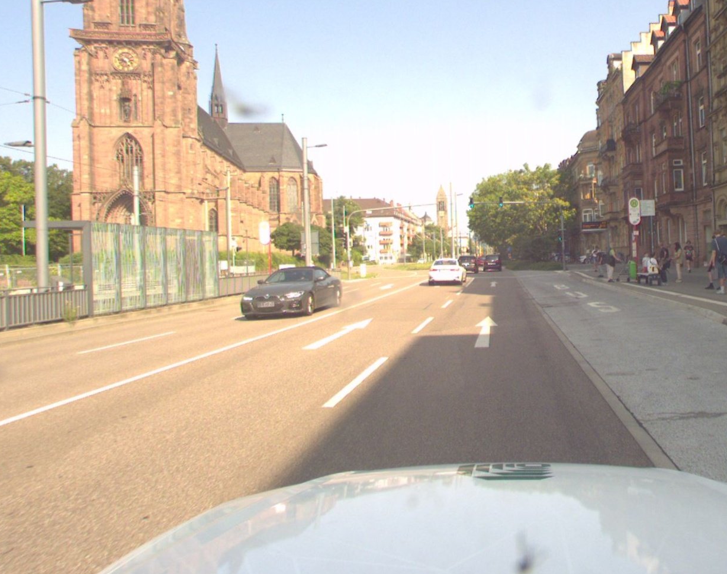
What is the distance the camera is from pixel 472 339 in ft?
34.7

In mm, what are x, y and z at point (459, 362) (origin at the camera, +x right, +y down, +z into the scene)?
(1466, 1083, 8372)

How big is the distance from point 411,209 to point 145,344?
33.2m

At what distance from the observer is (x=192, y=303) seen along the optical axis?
23160 mm

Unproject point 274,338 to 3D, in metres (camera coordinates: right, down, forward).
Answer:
(-1.58, 0.96, 12.14)

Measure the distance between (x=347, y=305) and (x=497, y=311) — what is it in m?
6.07

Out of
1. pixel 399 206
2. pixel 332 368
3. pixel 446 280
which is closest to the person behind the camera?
pixel 332 368

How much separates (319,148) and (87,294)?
20.3 m

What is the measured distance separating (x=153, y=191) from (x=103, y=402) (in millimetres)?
81514

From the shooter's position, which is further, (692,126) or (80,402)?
(692,126)

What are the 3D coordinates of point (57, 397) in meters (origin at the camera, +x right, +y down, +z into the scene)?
(-3.34, 1.21, 7.71)

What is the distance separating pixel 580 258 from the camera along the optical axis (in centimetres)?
7330

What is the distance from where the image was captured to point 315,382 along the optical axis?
7432mm

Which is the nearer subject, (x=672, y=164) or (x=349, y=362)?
(x=349, y=362)

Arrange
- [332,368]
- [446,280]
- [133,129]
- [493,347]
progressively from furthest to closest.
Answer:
1. [133,129]
2. [446,280]
3. [493,347]
4. [332,368]

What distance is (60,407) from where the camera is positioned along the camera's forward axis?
708cm

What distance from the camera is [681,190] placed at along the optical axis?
33.9 metres

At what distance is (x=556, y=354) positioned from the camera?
8395mm

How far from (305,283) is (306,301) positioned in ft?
3.06

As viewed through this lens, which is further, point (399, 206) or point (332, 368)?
point (399, 206)

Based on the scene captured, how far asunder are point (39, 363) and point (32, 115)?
26.9 ft

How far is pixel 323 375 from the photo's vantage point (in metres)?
7.92

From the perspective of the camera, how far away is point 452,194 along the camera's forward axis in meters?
64.8
